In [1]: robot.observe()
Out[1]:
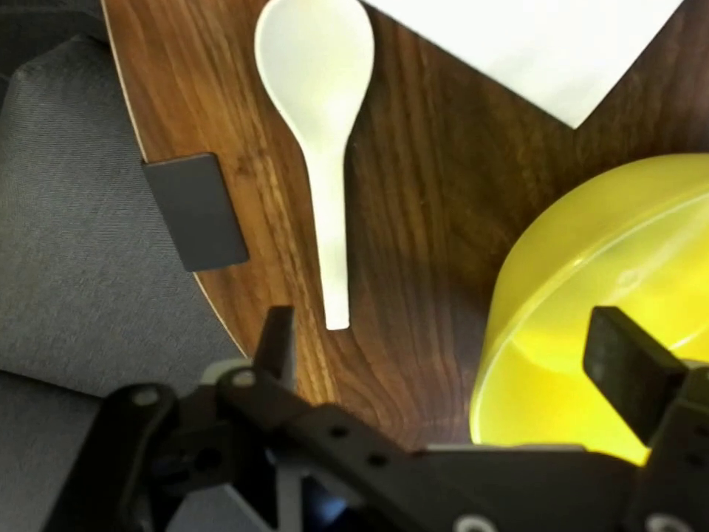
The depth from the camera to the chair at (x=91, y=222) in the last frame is 94.0cm.
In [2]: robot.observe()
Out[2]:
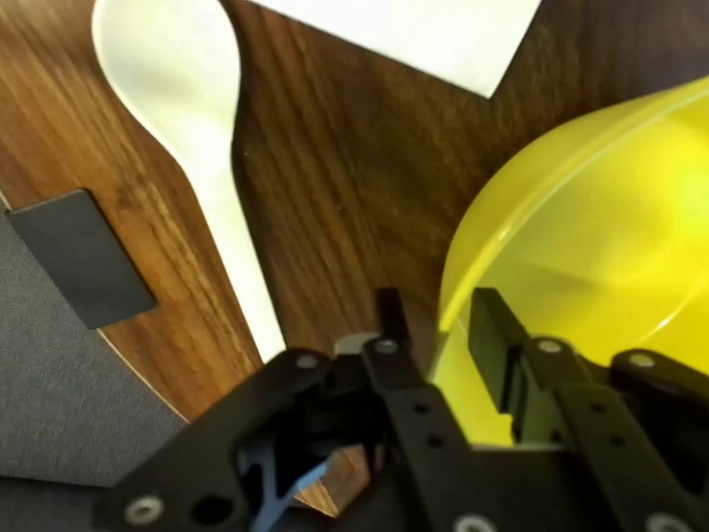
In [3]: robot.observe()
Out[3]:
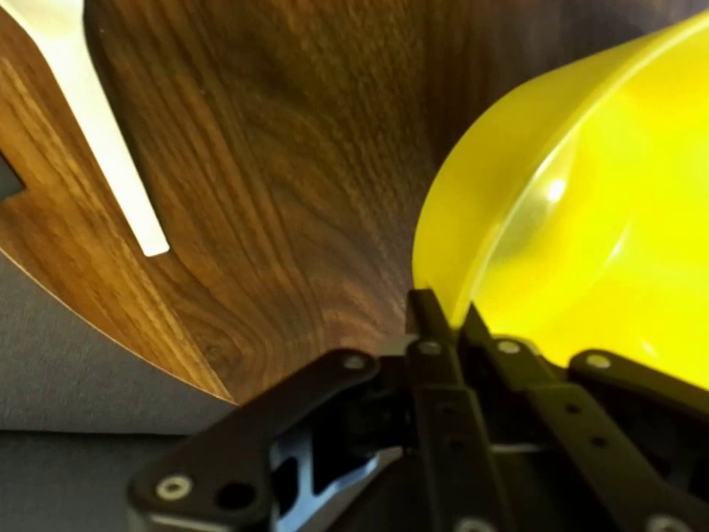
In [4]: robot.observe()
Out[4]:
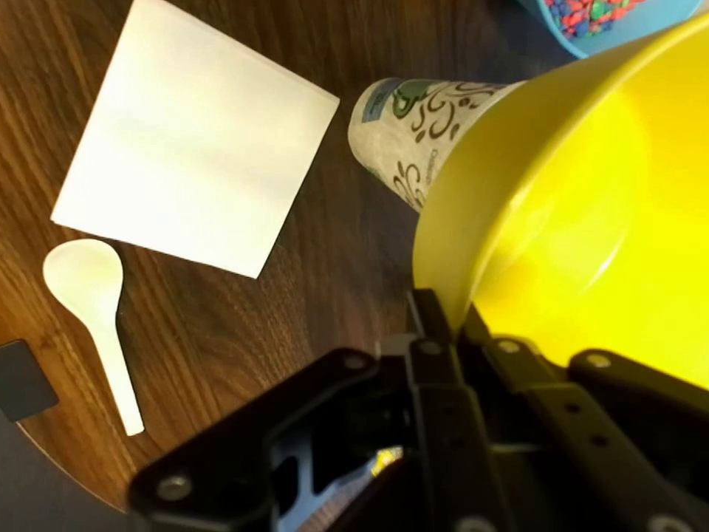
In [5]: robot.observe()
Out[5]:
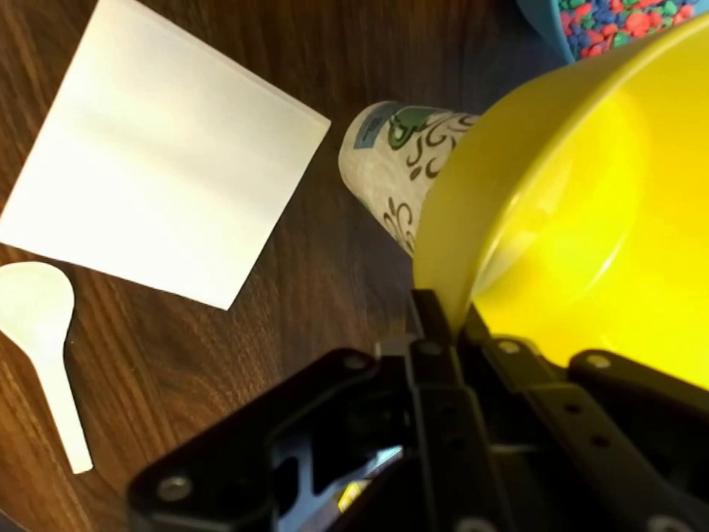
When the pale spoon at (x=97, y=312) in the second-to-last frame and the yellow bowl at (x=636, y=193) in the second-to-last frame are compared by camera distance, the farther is the pale spoon.
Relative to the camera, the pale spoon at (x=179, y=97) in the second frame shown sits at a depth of 15.6cm.
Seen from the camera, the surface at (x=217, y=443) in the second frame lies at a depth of 9.3cm.
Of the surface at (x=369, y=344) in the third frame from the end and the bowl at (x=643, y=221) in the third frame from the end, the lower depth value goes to the bowl at (x=643, y=221) in the third frame from the end.
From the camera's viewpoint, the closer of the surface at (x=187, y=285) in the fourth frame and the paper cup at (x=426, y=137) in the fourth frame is the paper cup at (x=426, y=137) in the fourth frame.
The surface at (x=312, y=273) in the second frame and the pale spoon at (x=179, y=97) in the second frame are 7.9cm apart.
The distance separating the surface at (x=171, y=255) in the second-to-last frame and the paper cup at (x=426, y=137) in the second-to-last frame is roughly 16.2cm.
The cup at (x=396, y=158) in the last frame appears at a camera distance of 24.6cm.
